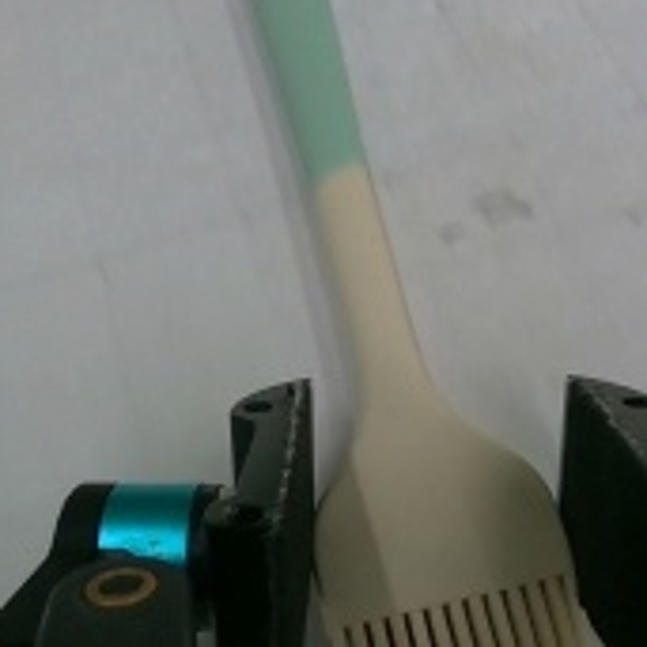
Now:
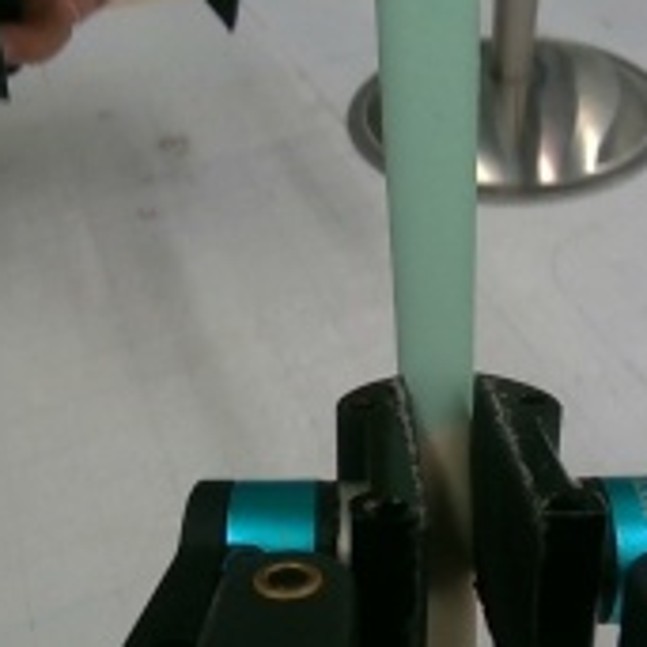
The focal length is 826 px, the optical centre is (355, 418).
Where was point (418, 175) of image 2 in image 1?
moved
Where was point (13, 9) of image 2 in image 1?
out of view
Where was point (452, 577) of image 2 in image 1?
moved
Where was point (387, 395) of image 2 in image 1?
on the gripper
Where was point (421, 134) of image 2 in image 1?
moved
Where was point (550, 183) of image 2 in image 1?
out of view
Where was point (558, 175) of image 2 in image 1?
out of view
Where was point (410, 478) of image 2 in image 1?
on the gripper
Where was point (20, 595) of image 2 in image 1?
out of view
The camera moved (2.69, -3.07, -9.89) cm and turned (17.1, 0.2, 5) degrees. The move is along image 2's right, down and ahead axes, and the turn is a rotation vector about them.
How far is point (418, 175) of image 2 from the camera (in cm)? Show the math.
Same point in image 1: it moved, so can't triangulate
Depth ≈ 9.1 cm
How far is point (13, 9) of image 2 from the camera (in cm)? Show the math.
Same point in image 1: out of view, so can't triangulate
Depth ≈ 29.1 cm
